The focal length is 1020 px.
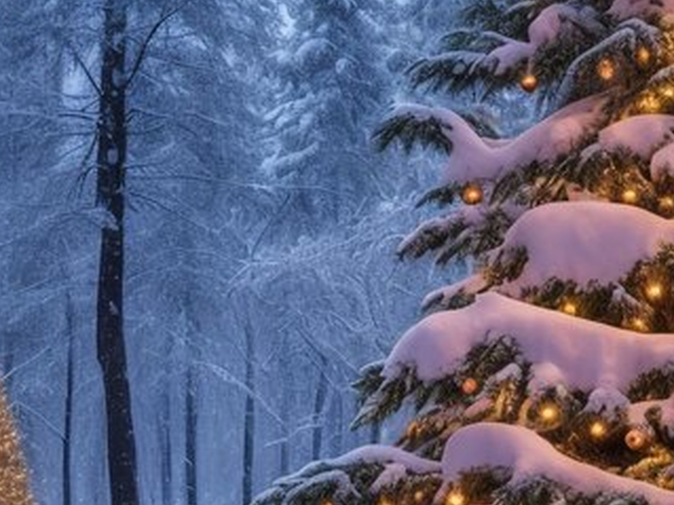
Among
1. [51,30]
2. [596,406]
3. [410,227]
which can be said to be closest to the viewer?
[596,406]

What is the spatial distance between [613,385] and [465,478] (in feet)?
3.02

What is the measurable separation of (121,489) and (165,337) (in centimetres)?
933

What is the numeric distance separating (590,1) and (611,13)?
1.21 ft

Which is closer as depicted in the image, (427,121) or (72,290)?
(427,121)

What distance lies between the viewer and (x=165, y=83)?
54.2 ft

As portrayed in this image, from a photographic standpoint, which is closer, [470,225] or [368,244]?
[470,225]

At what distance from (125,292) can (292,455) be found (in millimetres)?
16946

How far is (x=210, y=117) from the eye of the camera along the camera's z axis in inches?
664

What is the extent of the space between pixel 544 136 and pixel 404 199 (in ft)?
48.0

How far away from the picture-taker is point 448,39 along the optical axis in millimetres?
7209

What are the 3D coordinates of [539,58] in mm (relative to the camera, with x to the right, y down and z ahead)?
(1278, -1221, 6465)

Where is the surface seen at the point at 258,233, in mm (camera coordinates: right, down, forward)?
(-1888, -451, 24870)

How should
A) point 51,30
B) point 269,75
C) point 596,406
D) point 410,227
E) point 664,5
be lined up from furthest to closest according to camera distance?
point 269,75, point 410,227, point 51,30, point 664,5, point 596,406

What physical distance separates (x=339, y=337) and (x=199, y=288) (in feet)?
10.5

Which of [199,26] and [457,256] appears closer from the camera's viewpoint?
[457,256]

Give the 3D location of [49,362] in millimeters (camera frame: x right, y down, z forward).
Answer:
(-7292, 2801, 26079)

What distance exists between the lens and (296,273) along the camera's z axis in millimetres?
20600

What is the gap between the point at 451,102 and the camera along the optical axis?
20596 millimetres

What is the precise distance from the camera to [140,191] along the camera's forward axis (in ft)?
54.2

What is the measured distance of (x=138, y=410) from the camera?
95.5ft

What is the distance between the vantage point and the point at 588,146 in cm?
603

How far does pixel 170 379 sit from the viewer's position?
25.9 m
